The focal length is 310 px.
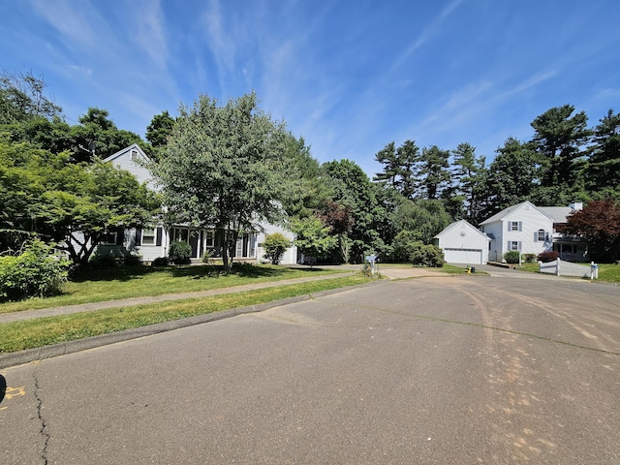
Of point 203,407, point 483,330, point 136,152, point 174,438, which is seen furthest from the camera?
point 136,152

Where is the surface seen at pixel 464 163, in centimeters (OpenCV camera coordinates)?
(2968, -1331, 5903)

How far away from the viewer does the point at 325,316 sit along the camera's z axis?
713cm

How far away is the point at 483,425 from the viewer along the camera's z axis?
2842 millimetres

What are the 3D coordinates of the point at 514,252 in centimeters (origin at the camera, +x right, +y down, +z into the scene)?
(2329, 226, 3494)

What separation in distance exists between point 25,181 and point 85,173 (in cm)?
214

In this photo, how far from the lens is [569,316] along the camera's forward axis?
25.5 ft

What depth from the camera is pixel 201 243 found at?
77.4 feet

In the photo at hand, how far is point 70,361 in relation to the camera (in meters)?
4.23

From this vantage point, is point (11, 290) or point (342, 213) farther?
point (342, 213)

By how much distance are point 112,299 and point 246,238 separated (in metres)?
18.0

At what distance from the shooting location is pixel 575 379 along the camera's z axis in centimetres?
393

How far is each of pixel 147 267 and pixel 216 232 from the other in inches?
262

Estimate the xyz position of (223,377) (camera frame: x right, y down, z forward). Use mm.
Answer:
(-1059, 1769, 3754)

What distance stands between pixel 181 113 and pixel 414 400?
609 inches

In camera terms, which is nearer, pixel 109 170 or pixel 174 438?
pixel 174 438

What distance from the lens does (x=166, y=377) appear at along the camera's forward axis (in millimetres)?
3746

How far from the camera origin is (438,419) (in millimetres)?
2912

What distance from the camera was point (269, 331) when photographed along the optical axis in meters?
5.78

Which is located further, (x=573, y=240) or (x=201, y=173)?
(x=573, y=240)

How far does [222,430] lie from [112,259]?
18286mm

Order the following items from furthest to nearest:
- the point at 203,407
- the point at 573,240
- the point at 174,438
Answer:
the point at 573,240
the point at 203,407
the point at 174,438

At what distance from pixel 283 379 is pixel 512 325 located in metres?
5.46
